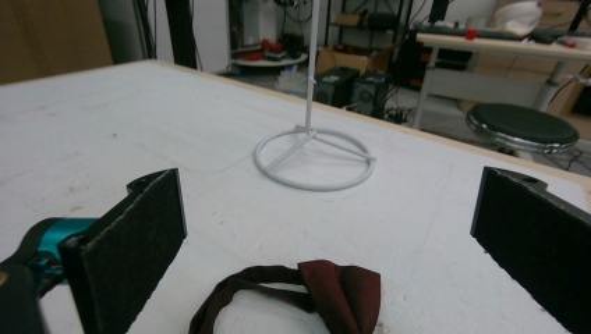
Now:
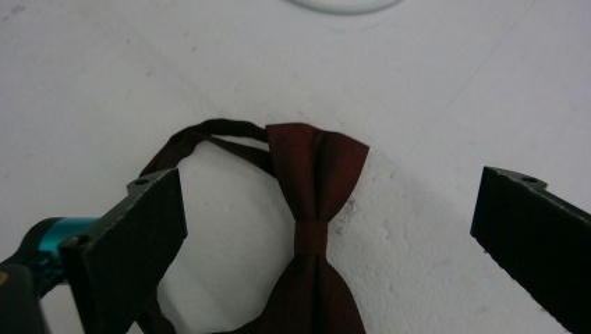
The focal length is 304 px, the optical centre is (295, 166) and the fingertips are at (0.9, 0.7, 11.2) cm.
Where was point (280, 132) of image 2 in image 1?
[310, 267]
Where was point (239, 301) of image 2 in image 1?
out of view
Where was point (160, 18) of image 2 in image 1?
[192, 204]
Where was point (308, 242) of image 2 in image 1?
out of view
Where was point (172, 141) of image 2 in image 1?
[218, 287]
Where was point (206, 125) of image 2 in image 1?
[245, 273]
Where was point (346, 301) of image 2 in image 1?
out of view
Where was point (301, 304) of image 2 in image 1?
out of view
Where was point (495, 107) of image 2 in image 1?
[459, 237]
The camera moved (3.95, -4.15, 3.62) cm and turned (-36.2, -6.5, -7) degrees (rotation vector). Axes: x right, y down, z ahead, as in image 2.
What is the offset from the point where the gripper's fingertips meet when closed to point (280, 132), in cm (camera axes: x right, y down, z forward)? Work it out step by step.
In image 1: (310, 267)
Lens distortion: small
Corrected for the turn = (310, 267) rotated by (36.2, 6.5, 7) degrees = (345, 72)
Parallax in x = 345 - 280 = 65 px
Pixels from centre = 345 - 295 = 50 px
Depth = (focal length * move right - pixels from centre * move ahead) / parallax = (304 * 3.95 - 50 * 3.62) / 65 = (1200.8 - 181) / 65 = 1019.8 / 65 = 15.7 cm
Right of the camera = (x - centre x) * depth / focal length = (280 - 295) * 15.7 / 304 = -0.8 cm
Down from the camera = (y - centre y) * depth / focal length = (132 - 166) * 15.7 / 304 = -1.8 cm
From the fingertips = (right, down, depth) - fingertips = (-0.8, -1.8, 15.7) - (0.9, 0.7, 11.2) = (-1.7, -2.5, 4.5) cm
Between the fingers? no
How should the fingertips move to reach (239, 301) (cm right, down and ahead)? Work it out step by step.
In image 1: out of view, so can't triangulate
Estimated depth ~ 14.8 cm
Right of the camera = (x - centre x) * depth / focal length = (239 - 295) * 14.8 / 304 = -2.7 cm
Down from the camera = (y - centre y) * depth / focal length = (301 - 166) * 14.8 / 304 = 6.6 cm
From the fingertips = (right, down, depth) - fingertips = (-2.7, 6.6, 14.8) - (0.9, 0.7, 11.2) = (-3.6, 5.9, 3.6) cm
Between the fingers? no
